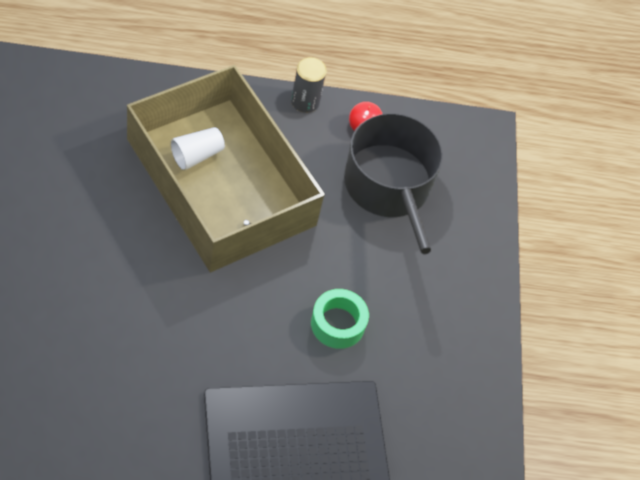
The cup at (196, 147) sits 2.7 metres from the camera.
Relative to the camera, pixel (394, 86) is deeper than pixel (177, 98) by 1.1 metres.
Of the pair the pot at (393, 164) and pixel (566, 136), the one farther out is pixel (566, 136).
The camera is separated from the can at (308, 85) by 2.7 metres.
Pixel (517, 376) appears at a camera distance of 2.5 metres.
